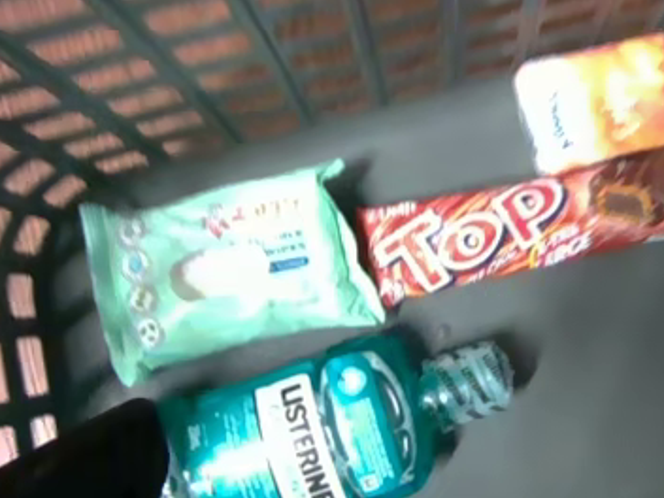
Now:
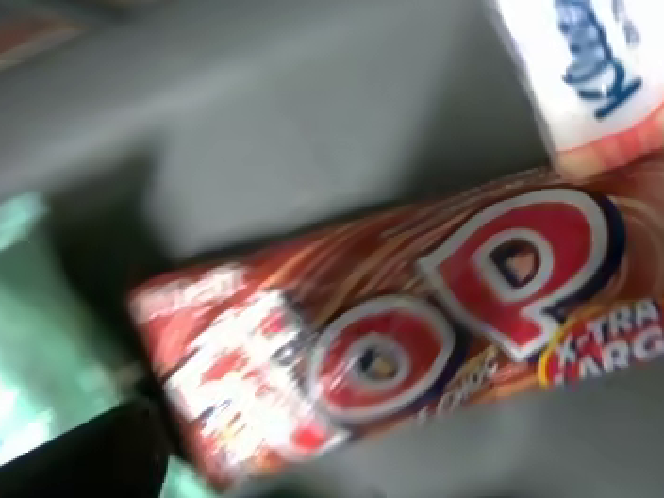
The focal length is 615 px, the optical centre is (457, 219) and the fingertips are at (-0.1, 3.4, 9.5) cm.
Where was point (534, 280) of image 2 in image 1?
[535, 208]
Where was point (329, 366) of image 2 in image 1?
[450, 241]
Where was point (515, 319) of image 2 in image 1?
[525, 228]
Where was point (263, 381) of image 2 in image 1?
[418, 249]
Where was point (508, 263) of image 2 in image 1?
[526, 201]
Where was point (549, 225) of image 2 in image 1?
[542, 189]
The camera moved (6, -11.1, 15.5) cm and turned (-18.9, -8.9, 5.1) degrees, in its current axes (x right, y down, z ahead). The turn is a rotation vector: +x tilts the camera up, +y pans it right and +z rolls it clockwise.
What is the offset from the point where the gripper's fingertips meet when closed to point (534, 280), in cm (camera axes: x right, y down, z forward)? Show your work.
In image 1: (535, 208)
Lens distortion: small
Without the rotation = (535, 208) rotated by (18.9, 8.9, -5.1) degrees = (633, -21)
Disparity in y = -21 - 280 = -301 px
Pixels from centre = -21 - 219 = -240 px
Depth = (focal length * move down - pixels from centre * move ahead) / disparity = (615 * (-11.1) - (-240) * 15.5) / (-301) = (-6826.5 - (-3720)) / (-301) = -3106.5 / (-301) = 10.3 cm
Right of the camera = (x - centre x) * depth / focal length = (534 - 457) * 10.3 / 615 = 1.3 cm
Down from the camera = (y - centre y) * depth / focal length = (280 - 219) * 10.3 / 615 = 1.0 cm
Offset = (right, down, depth) - fingertips = (1.3, 1.0, 10.3) - (-0.1, 3.4, 9.5) = (1.4, -2.4, 0.8) cm
Would the fingertips close on that exact spot? no
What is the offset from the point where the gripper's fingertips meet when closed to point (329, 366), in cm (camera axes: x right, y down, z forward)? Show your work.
In image 1: (450, 241)
Lens distortion: small
Without the rotation = (450, 241) rotated by (18.9, 8.9, -5.1) degrees = (541, 28)
Disparity in y = 28 - 366 = -338 px
Pixels from centre = 28 - 219 = -191 px
Depth = (focal length * move down - pixels from centre * move ahead) / disparity = (615 * (-11.1) - (-191) * 15.5) / (-338) = (-6826.5 - (-2960.5)) / (-338) = -3866 / (-338) = 11.4 cm
Right of the camera = (x - centre x) * depth / focal length = (329 - 457) * 11.4 / 615 = -2.4 cm
Down from the camera = (y - centre y) * depth / focal length = (366 - 219) * 11.4 / 615 = 2.7 cm
Offset = (right, down, depth) - fingertips = (-2.4, 2.7, 11.4) - (-0.1, 3.4, 9.5) = (-2.3, -0.7, 1.9) cm
Would the fingertips close on that exact spot? no
